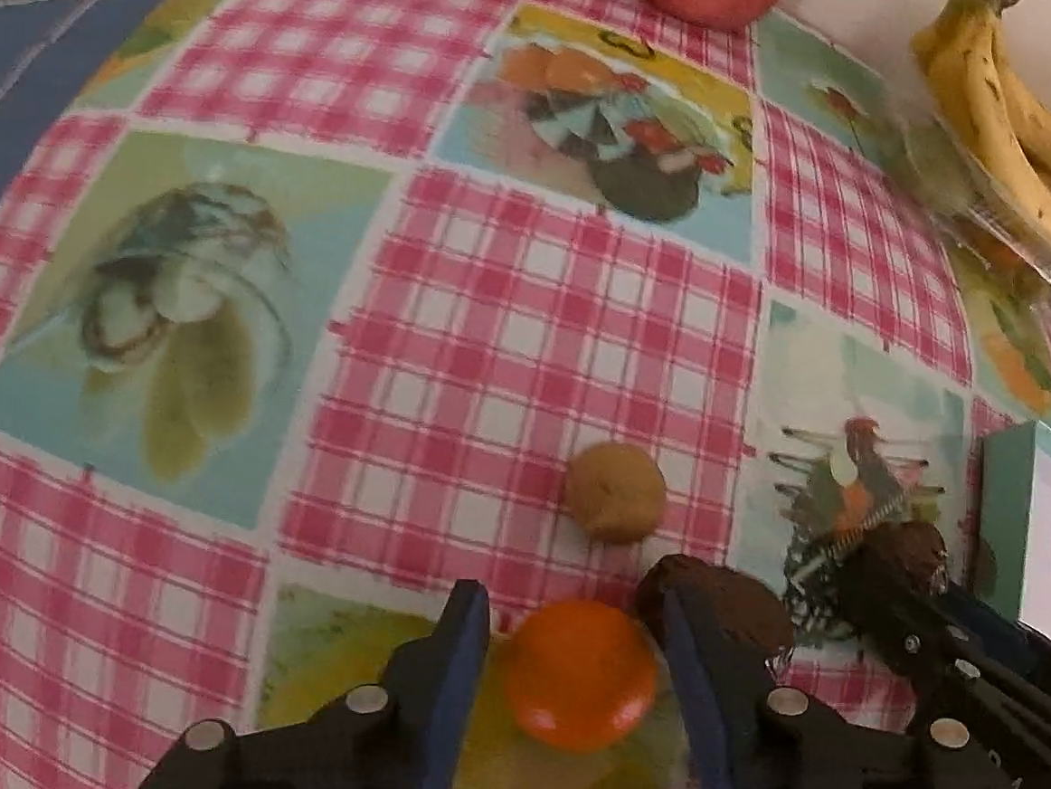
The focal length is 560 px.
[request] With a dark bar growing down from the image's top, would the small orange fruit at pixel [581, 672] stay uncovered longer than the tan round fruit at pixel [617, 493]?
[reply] yes
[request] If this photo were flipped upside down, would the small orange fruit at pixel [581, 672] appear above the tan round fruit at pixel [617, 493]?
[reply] yes
